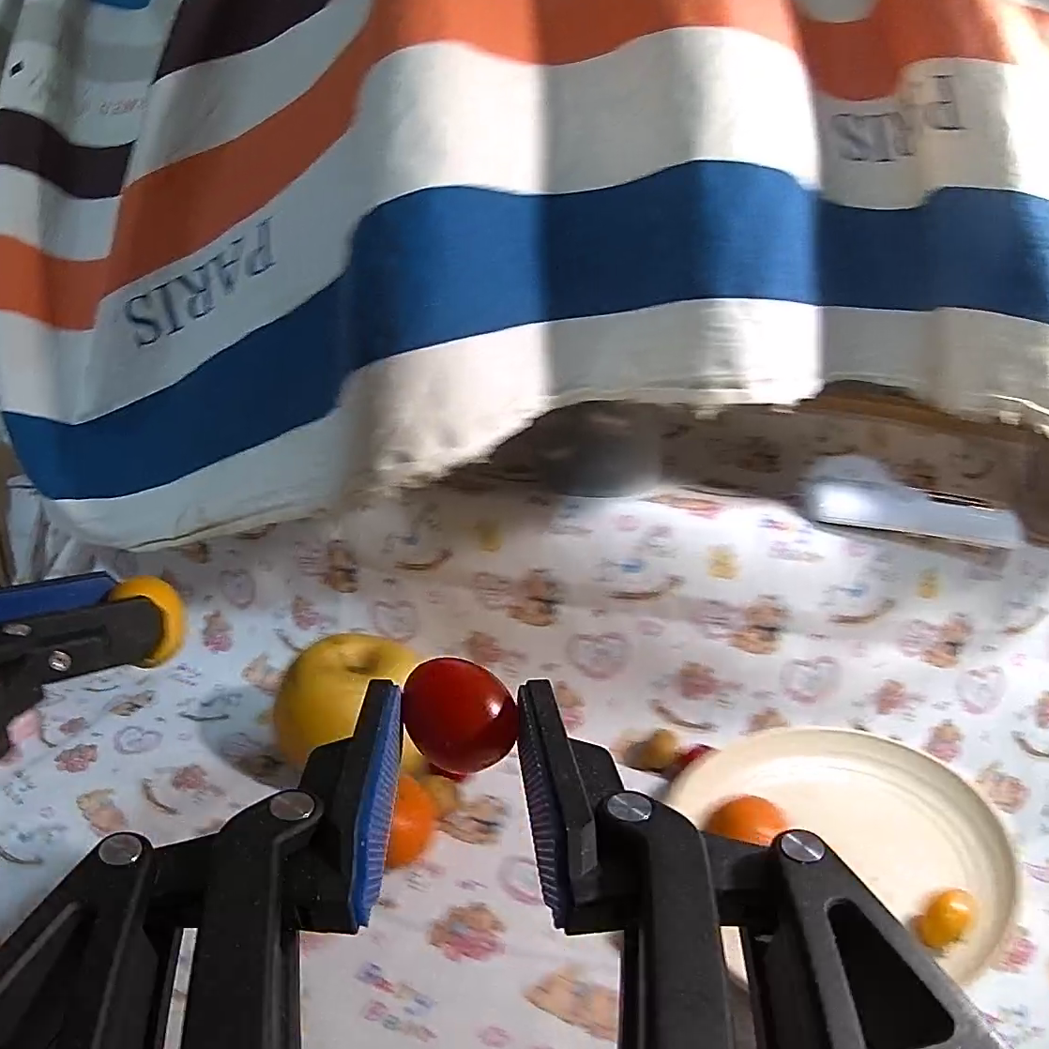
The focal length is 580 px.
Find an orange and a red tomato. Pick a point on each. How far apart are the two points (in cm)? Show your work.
Orange: pixel (414, 818), depth ≈ 23.3 cm
Red tomato: pixel (461, 717), depth ≈ 11.8 cm
Gap in the image plane ≈ 8.5 cm
Depth gap = 23.3 − 11.8 = 11.5 cm
Total distance = √(gap in the image plane² + depth gap²) = √(8.5² + 11.5²) = 14.3 cm
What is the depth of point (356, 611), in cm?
38.1
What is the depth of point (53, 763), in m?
0.282
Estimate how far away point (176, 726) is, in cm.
33.9
